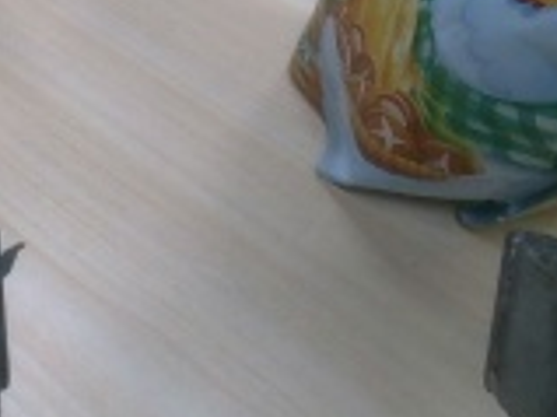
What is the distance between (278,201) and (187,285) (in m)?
0.04

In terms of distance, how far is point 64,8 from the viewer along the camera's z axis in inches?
8.70

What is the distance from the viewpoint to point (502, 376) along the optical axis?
10.1 cm

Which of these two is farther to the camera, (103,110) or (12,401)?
(103,110)

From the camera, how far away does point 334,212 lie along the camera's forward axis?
0.637 ft

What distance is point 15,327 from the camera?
15.8cm

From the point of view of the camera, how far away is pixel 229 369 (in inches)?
6.40

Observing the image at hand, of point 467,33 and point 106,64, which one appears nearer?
point 467,33

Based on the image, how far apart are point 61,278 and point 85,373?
0.02 m

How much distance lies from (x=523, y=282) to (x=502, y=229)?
0.354ft

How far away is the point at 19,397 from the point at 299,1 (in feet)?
0.50

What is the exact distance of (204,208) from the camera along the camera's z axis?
0.19 meters

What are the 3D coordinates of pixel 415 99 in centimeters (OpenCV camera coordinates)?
(2.6, -2.1, 15.6)

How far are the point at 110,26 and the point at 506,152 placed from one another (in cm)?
12.3

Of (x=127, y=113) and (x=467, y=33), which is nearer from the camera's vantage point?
(x=467, y=33)

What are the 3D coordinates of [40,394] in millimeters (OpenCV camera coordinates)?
(-49, 38, 150)

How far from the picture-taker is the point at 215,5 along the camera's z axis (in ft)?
0.77

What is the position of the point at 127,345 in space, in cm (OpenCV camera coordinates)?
(-3.3, 2.9, 16.1)

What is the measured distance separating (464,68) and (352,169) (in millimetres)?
44

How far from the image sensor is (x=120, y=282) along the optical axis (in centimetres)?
17.0

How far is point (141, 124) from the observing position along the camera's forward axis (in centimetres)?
19.9
